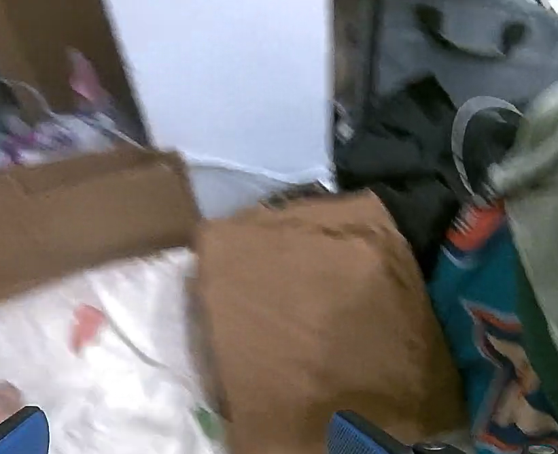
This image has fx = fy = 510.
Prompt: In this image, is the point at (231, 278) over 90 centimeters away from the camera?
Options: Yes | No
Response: No

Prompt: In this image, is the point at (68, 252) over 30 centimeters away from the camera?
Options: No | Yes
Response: Yes

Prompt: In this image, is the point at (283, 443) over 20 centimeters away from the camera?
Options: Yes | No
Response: Yes

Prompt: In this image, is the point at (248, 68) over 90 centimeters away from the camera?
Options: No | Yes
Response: No

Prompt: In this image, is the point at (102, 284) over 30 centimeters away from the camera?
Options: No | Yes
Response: Yes

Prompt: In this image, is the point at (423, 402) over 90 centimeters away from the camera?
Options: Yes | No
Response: No

